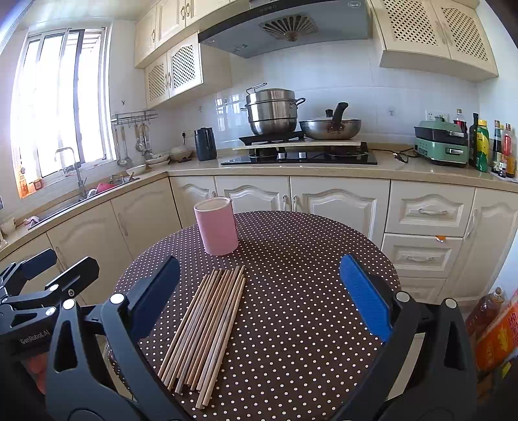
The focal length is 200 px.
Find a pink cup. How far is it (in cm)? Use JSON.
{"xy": [214, 214], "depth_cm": 39.7}
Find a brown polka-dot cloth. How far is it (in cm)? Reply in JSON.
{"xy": [301, 347], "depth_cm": 20.1}
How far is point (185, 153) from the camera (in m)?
1.682
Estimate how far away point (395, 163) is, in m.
0.689
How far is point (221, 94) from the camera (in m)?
1.471
